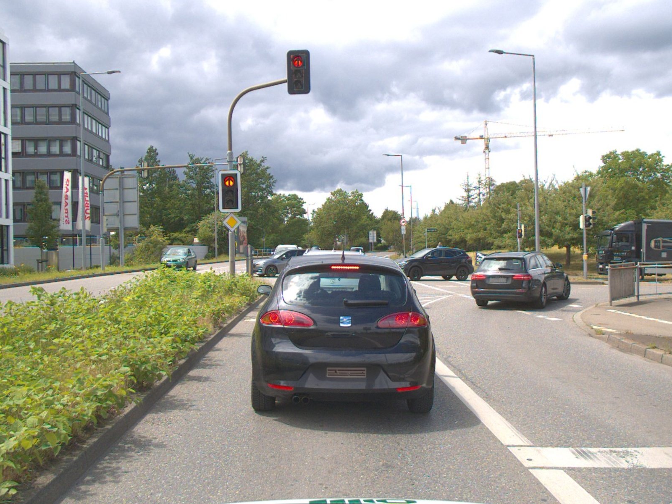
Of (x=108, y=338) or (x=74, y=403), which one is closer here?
(x=74, y=403)

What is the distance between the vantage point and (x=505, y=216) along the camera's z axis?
48640 millimetres

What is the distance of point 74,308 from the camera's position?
9851 mm

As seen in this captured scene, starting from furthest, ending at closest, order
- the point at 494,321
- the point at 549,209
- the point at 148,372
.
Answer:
1. the point at 549,209
2. the point at 494,321
3. the point at 148,372

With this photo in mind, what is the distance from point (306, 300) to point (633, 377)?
15.3 ft

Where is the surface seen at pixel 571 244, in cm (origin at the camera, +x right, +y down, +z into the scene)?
(1806, -55, 5215)

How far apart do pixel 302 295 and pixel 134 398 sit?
1954mm

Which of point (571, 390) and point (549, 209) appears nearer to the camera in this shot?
point (571, 390)

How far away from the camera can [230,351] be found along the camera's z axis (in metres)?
10.0

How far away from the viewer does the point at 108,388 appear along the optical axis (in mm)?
5267

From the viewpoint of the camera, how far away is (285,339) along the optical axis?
590 centimetres

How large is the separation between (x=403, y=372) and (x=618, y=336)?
6898 mm

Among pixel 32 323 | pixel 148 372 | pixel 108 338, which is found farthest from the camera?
pixel 32 323

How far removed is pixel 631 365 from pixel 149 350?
6.43 metres

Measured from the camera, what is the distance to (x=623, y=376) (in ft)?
27.7

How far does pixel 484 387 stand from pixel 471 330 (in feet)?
18.2

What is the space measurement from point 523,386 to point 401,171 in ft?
199

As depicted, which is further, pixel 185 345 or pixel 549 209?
pixel 549 209

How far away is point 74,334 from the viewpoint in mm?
7609

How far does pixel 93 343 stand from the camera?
755 centimetres

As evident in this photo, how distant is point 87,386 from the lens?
4988 mm

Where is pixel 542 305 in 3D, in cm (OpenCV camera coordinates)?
(548, 136, 1811)

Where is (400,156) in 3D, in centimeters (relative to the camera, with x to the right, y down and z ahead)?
(639, -913, 6774)
